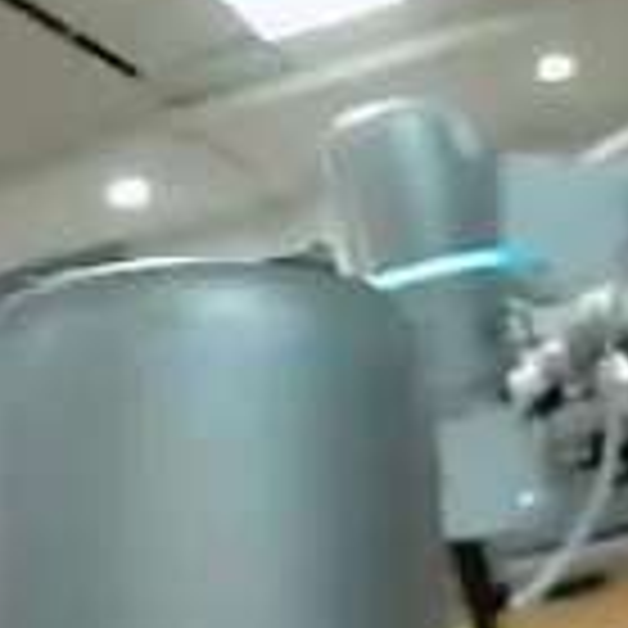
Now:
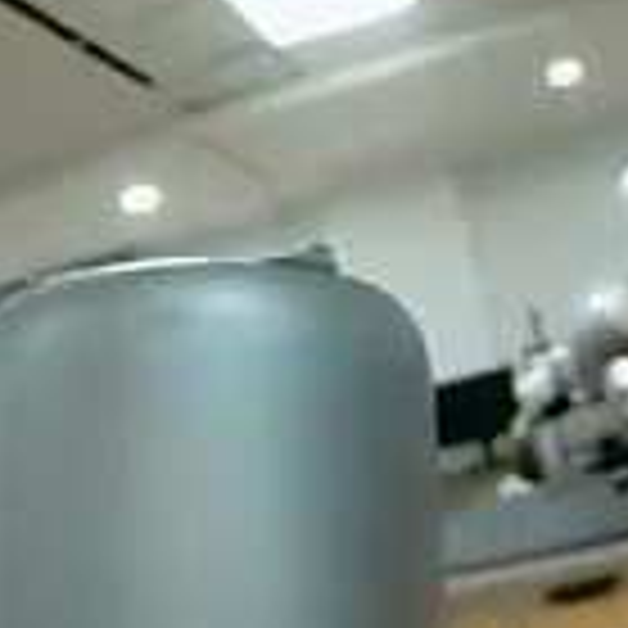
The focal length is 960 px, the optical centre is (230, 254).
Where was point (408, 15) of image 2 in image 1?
[399, 10]
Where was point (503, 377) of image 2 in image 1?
[495, 371]
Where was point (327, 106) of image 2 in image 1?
[315, 99]
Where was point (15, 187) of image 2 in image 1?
[4, 180]
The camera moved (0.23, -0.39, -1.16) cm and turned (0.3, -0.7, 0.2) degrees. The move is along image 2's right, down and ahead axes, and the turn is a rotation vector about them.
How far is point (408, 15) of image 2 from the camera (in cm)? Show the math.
In image 1: (399, 10)
Lens distortion: too large to triangulate
Depth ≈ 381.6 cm
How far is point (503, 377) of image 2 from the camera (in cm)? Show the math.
In image 1: (495, 371)
Lens distortion: too large to triangulate
Depth ≈ 456.0 cm
